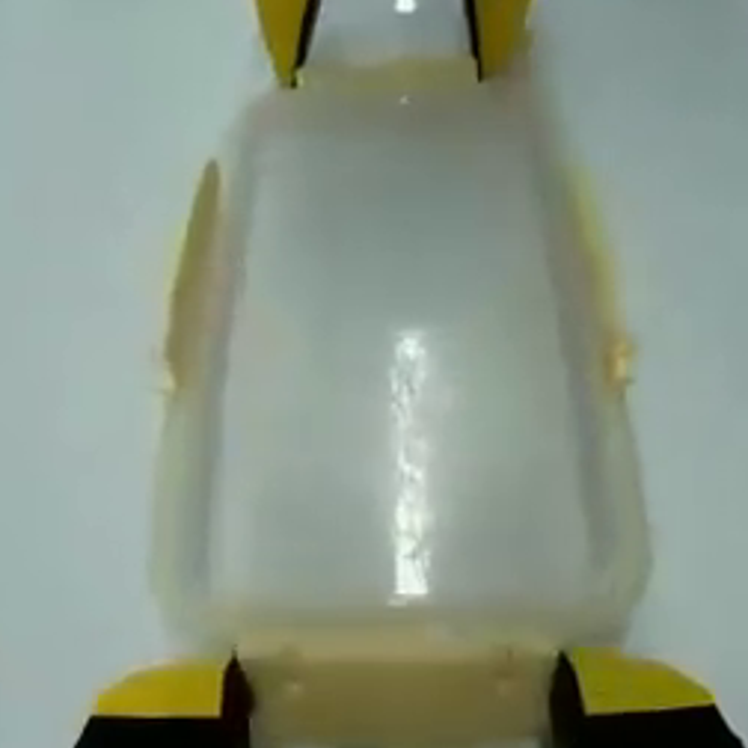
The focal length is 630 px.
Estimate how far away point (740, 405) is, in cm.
15.5
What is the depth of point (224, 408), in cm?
15.7
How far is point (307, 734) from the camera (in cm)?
11.5
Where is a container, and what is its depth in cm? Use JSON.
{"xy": [399, 443], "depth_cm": 15.0}
